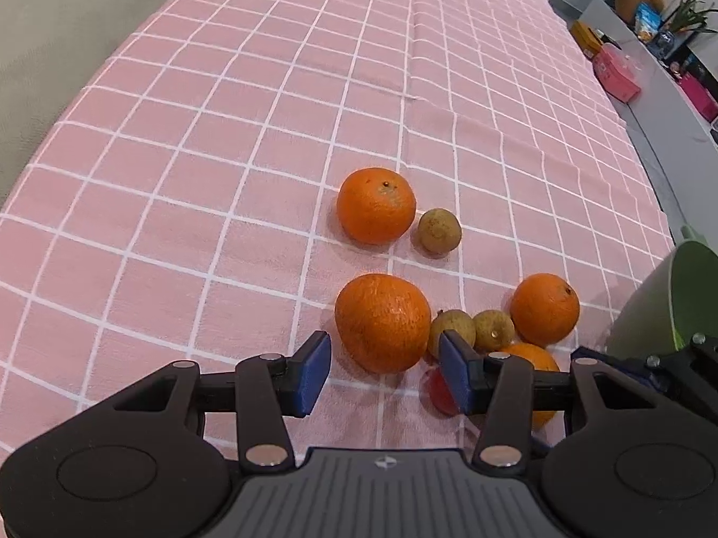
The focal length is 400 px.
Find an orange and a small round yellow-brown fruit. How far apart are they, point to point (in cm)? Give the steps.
Orange: at (375, 205), depth: about 20.3 cm
Small round yellow-brown fruit: at (494, 327), depth: about 20.5 cm
Difference across the image: about 9.1 cm
Depth difference = 20.5 - 20.3 = 0.2 cm
Total distance = sqrt(difference across the image^2 + depth difference^2) = sqrt(9.1^2 + 0.2^2) = 9.1 cm
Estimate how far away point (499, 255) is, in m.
0.261
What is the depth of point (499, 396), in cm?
8.0
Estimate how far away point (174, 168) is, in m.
0.206
